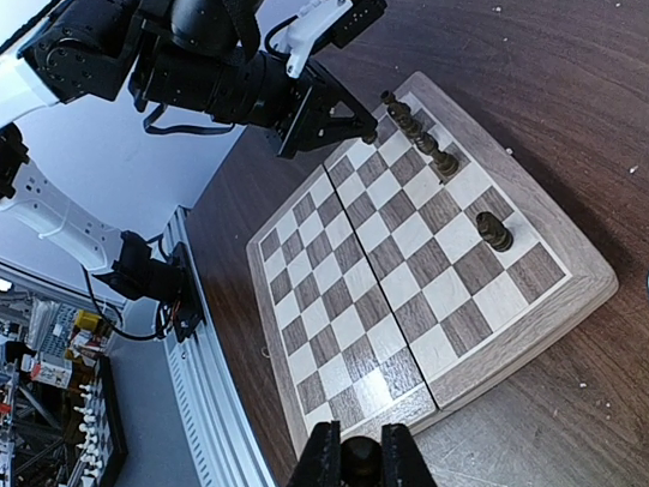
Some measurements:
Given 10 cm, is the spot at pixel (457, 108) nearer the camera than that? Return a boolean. False
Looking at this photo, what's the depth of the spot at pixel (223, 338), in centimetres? Approximately 50.8 cm.
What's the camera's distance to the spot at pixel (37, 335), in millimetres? That's 838 mm.
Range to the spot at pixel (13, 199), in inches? Approximately 14.6 in.
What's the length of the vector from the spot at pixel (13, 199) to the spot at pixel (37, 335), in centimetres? I get 65.9 cm.
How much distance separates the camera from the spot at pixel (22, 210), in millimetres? About 388 mm.
